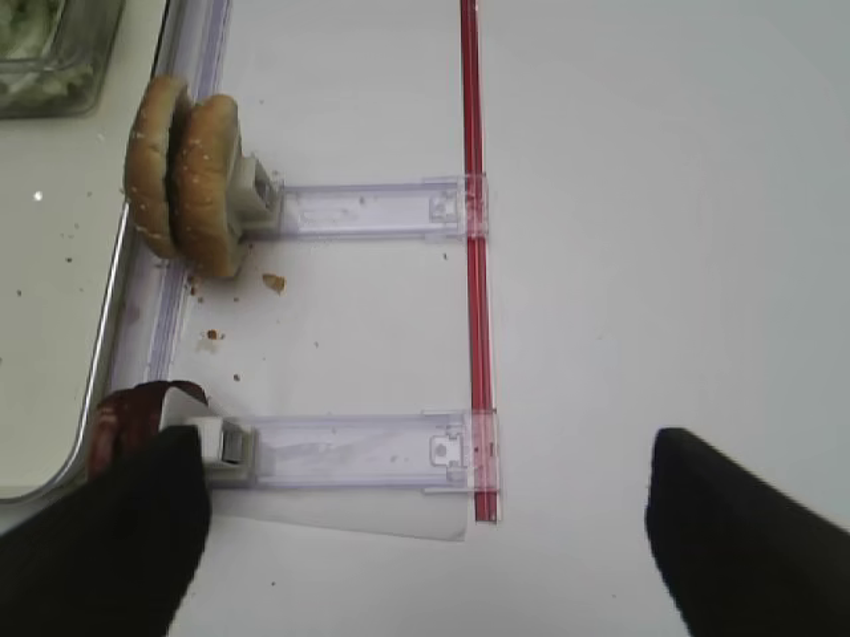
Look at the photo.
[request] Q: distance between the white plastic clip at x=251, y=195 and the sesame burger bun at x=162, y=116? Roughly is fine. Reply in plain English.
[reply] Around 59 mm, point to point.
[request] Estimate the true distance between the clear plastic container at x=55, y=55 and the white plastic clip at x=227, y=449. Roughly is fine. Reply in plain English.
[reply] Around 257 mm, point to point.
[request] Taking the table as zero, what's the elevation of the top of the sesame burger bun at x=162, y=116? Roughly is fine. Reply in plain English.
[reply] Its top is 91 mm up.
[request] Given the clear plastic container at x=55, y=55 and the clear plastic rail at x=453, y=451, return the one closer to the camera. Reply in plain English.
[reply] The clear plastic rail is closest.
